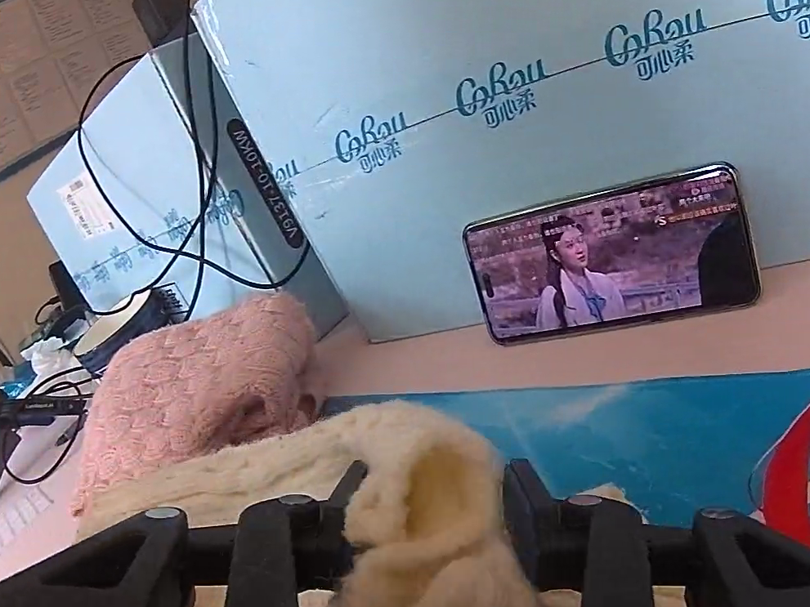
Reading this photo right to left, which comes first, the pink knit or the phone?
the phone

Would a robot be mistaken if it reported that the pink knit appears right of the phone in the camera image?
yes

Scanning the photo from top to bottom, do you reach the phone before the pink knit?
yes

